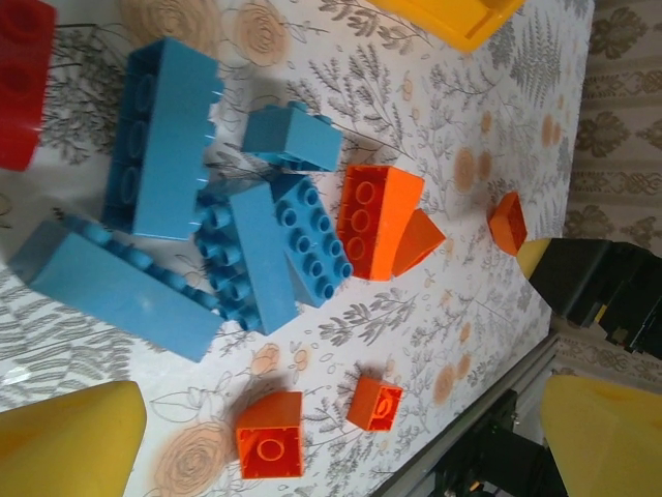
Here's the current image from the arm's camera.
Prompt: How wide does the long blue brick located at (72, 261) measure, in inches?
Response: 1.0 inches

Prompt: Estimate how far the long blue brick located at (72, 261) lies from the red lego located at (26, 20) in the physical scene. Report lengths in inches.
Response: 2.6 inches

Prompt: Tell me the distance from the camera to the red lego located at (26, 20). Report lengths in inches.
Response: 4.3 inches

